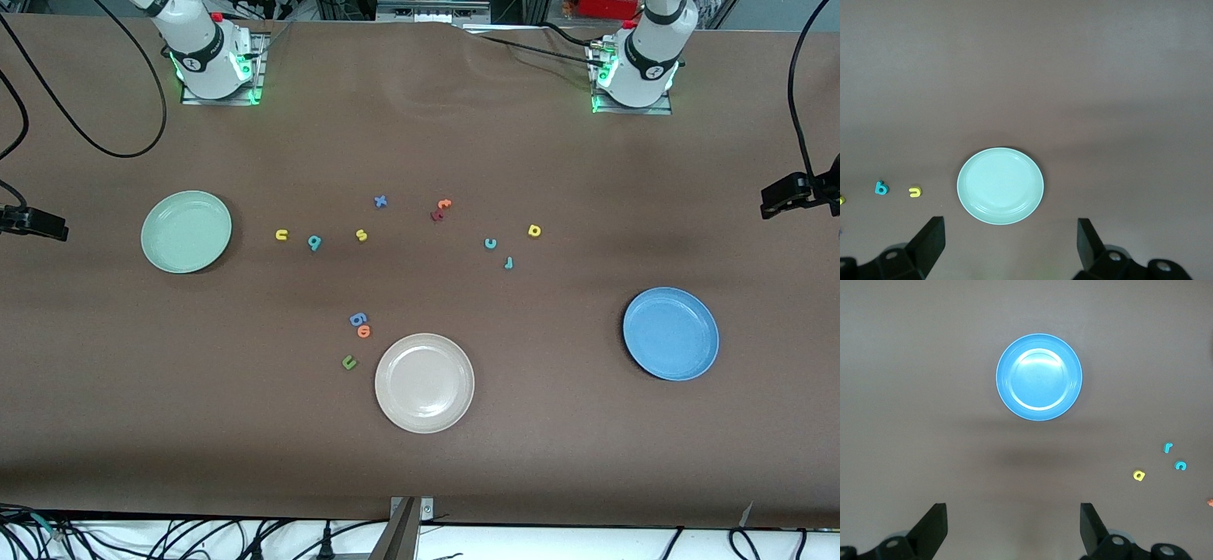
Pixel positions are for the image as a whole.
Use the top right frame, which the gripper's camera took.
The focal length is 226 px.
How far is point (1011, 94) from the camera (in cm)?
48.1
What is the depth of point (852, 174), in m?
0.511
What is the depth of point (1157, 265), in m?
0.097
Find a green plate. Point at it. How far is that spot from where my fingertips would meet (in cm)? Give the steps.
Where the fingertips would meet: pixel (1012, 223), depth ≈ 16.4 cm
Green plate: pixel (1000, 185), depth ≈ 53.7 cm
Ahead = object depth - fingertip depth = 53.7 - 16.4 = 37.3 cm
Right of the fingertips ≈ -5.4 cm
Down from the fingertips ≈ 4.6 cm
Total distance = √(ahead² + right² + down²) = √(37.3² + (-5.4)² + 4.6²) = 38.0 cm
